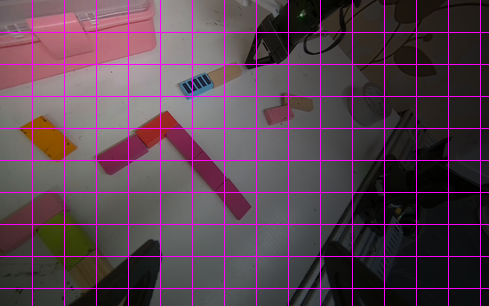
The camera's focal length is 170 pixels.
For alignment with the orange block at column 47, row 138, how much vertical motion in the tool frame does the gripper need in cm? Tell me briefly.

Go 0.1 cm up.

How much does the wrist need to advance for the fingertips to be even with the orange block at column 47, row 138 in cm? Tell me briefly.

14.9 cm or so.

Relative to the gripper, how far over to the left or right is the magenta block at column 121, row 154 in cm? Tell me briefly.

Just about 17.9 cm left.

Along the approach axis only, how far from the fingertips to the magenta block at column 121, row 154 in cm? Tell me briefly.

Something like 15.9 cm.

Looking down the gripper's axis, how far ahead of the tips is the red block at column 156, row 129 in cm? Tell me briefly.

19.7 cm in the pointing direction.

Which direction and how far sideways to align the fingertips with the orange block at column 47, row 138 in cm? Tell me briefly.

26.3 cm left, roughly.

